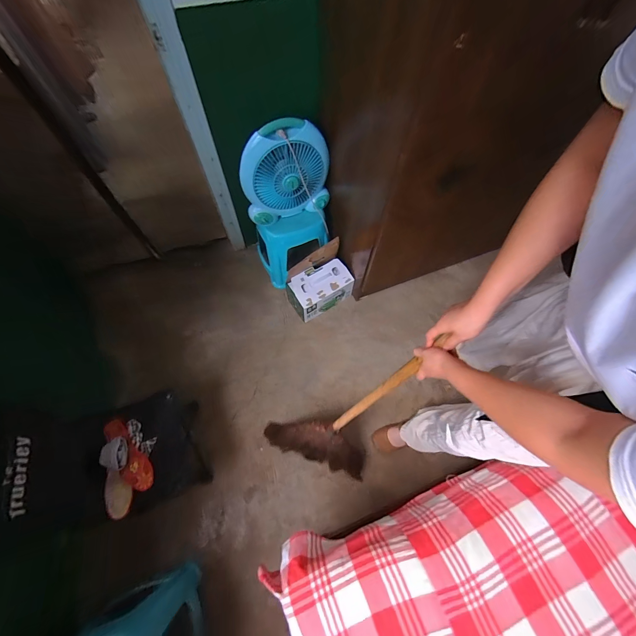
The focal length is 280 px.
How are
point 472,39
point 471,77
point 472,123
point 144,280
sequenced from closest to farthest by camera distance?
point 472,39, point 471,77, point 472,123, point 144,280

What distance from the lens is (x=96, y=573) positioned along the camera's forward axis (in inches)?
32.64

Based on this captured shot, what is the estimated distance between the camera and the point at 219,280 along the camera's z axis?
1520mm

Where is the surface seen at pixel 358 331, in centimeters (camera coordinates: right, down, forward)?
(19.5, 6.7, 135.9)

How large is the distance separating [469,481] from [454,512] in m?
0.118

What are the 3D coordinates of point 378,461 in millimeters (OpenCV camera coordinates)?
(239, 570, 1119)

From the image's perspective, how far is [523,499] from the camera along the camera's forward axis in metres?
0.653

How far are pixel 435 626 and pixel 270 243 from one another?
50.14 inches

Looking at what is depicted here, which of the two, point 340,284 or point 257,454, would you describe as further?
point 340,284

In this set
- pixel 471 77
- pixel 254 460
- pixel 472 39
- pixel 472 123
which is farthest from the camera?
pixel 254 460

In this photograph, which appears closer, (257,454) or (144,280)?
(257,454)

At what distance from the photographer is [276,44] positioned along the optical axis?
0.877m

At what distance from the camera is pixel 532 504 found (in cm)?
63.9

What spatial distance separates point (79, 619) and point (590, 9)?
1858 mm

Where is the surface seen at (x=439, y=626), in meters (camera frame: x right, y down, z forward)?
(0.231, 0.587, 0.535)

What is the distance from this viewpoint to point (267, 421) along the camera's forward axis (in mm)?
1196

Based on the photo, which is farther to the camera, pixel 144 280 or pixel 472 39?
pixel 144 280

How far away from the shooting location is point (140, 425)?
94.5 centimetres

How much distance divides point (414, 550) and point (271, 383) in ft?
2.594

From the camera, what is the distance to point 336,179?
1.138m

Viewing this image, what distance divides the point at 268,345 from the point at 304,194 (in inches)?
26.44

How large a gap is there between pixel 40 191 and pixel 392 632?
2.241m

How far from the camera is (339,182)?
1.136m
